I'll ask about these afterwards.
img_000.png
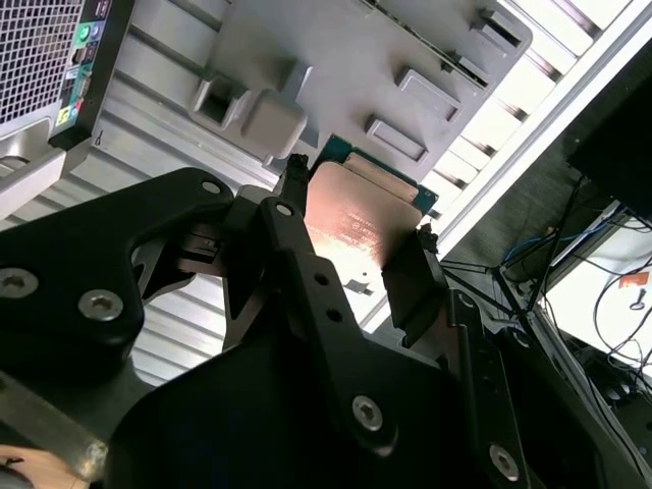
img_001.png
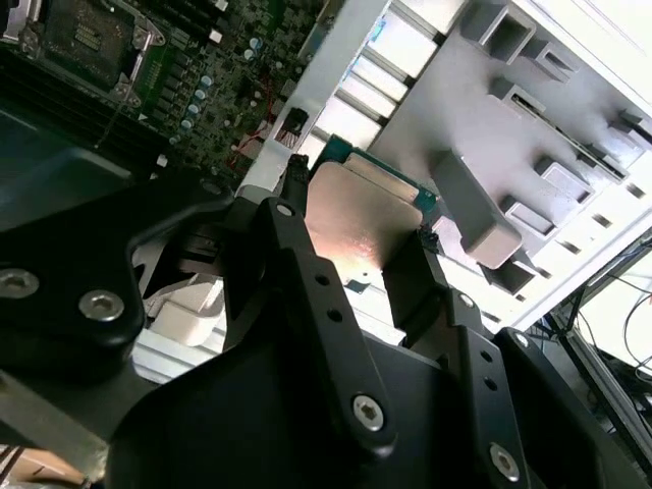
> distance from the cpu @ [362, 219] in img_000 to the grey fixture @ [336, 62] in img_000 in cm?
23.3 cm.
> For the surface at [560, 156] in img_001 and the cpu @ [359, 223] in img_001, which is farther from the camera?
The surface at [560, 156] in img_001.
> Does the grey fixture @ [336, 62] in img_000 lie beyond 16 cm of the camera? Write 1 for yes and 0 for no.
1
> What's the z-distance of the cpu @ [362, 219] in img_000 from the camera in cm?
14.5 cm.
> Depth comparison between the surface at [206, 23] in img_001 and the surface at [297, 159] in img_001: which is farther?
The surface at [206, 23] in img_001.
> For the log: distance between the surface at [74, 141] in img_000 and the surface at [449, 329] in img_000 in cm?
35.5 cm.
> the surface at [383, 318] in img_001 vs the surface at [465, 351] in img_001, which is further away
The surface at [383, 318] in img_001.
